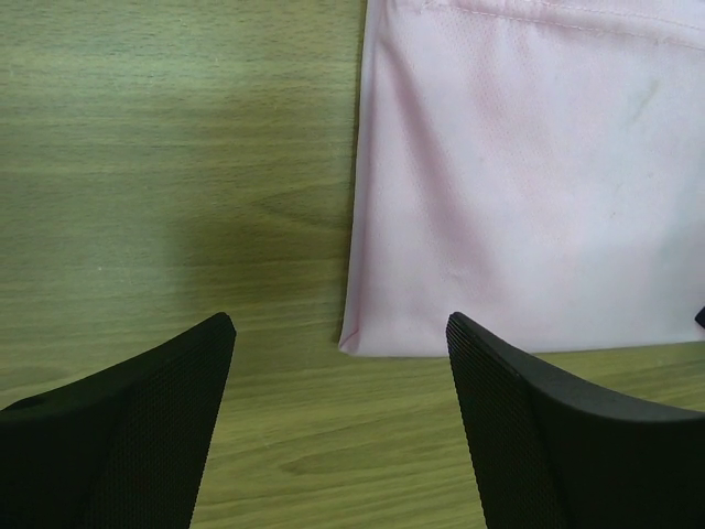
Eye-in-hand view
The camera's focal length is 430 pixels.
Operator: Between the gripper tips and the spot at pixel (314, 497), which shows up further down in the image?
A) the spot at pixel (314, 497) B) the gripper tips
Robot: A)
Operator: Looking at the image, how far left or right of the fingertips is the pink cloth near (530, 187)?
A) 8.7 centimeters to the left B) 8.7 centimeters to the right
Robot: B)
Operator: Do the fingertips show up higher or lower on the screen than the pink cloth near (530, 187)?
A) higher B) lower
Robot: B)
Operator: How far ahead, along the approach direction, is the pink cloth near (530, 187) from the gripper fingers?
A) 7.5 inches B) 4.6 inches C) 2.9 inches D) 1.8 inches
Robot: C)
